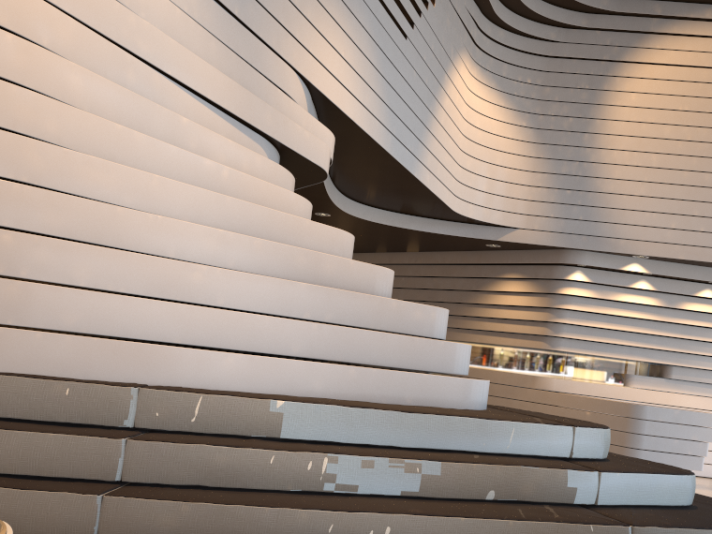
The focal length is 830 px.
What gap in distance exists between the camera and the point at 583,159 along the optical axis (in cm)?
1041

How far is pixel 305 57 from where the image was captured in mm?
5527

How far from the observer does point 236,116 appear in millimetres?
4630

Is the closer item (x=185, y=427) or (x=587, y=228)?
(x=185, y=427)

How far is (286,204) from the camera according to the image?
456 cm

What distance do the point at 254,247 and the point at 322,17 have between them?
2.47 metres

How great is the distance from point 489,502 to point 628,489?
81 cm

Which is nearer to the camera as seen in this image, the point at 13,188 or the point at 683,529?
the point at 13,188

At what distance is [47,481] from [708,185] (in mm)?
9250

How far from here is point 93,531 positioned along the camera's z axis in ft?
9.05

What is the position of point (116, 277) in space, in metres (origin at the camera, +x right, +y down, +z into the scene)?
(-0.96, 0.04, 3.30)

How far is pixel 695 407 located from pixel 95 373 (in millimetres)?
9914

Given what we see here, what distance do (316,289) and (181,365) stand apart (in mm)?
857

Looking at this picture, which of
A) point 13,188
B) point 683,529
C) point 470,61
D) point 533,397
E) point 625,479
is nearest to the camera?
point 13,188

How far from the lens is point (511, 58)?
412 inches

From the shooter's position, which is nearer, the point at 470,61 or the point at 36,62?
the point at 36,62

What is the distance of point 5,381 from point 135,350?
19.8 inches

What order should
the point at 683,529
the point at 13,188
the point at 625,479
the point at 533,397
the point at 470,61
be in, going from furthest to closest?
the point at 533,397 → the point at 470,61 → the point at 625,479 → the point at 683,529 → the point at 13,188

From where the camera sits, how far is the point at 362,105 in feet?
21.6

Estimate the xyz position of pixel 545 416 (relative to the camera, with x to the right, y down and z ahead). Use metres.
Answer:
(1.04, 0.82, 4.53)

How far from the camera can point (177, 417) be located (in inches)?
126

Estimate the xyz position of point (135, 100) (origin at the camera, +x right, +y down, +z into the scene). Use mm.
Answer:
(-974, -731, 3677)

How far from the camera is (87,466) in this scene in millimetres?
2907
